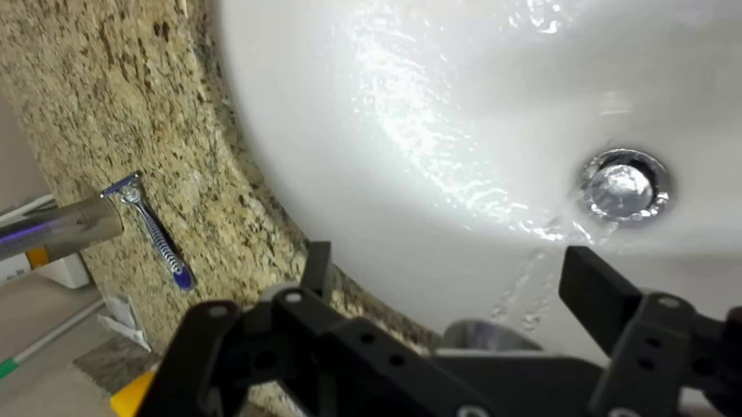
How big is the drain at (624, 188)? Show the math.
Actual size ≈ 4.9 cm
Edges: (623, 148), (626, 221)
Size in the image = √((626 − 623)² + (221 − 148)²) = 73 px
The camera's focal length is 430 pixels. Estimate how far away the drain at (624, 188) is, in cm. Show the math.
Distance from the camera = focal length × actual size / size in the image = 430 × 4.9 / 73 = 28.9 cm
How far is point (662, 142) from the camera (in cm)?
25.9
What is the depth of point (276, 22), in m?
0.289
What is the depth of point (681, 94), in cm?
24.6
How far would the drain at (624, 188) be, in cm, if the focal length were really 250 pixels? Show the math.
Distance from the camera = focal length × actual size / size in the image = 250 × 4.9 / 73 = 16.8 cm
